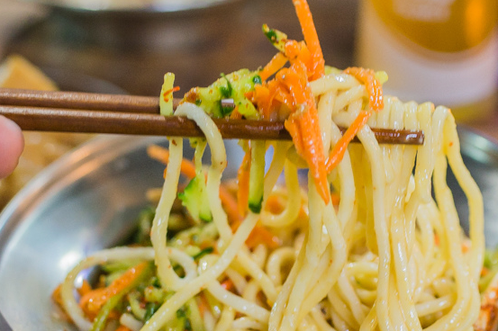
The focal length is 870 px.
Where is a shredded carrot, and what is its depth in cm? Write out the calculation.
Pixel: (305, 127)
Edge pixels: (293, 64), (327, 202)
Span in the image = √((327 - 293)² + (202 - 64)²) = 142 px
Actual span ≈ 3.5 cm
Distance = focal length · actual span / span in the image = 870 · 3.5 / 142 = 21.4 cm
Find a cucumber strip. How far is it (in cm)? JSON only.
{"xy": [106, 311], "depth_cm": 24.1}
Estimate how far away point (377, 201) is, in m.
0.228
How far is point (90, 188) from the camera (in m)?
0.277
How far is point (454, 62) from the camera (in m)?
0.359
